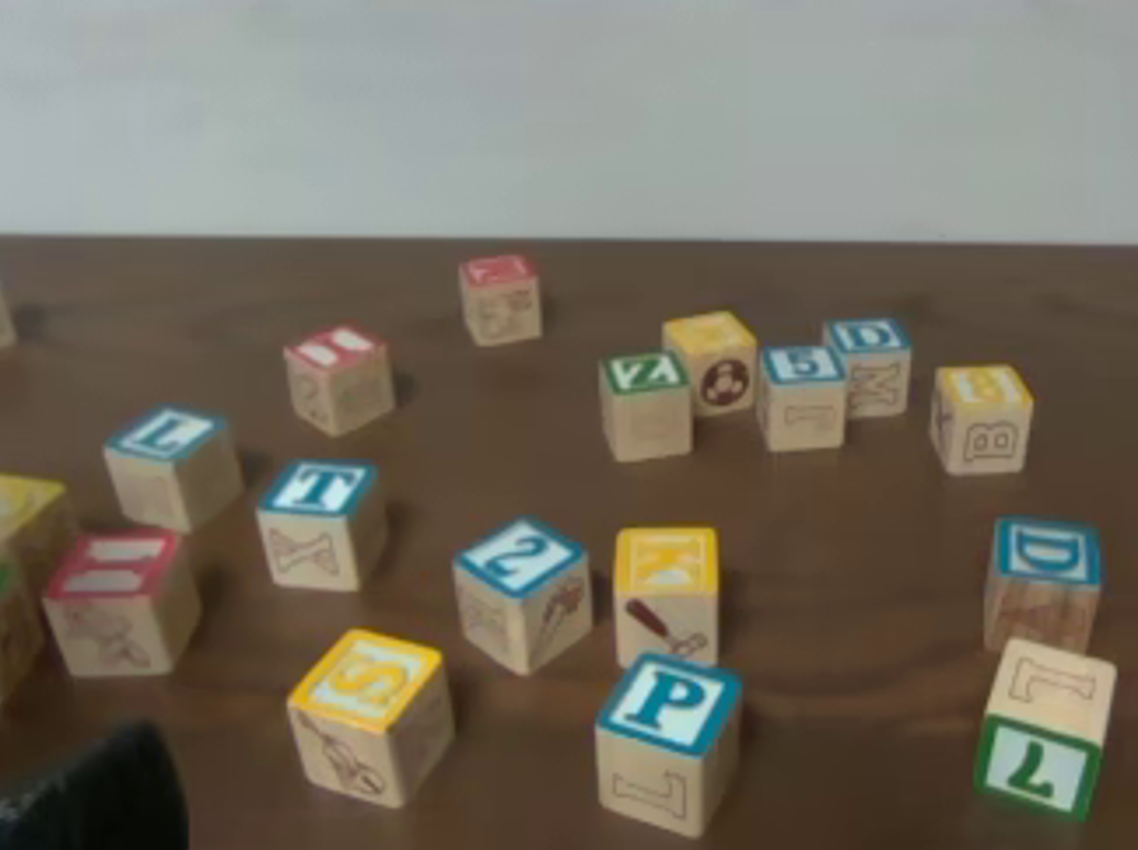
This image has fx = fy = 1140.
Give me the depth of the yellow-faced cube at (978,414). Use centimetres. 42.6 centimeters.
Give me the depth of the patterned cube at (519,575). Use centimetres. 33.3 centimeters.
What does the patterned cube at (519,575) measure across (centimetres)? 4.3 centimeters.
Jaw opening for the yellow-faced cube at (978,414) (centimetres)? 3.7 centimeters.
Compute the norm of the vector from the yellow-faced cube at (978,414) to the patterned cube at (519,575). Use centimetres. 18.6 centimeters.
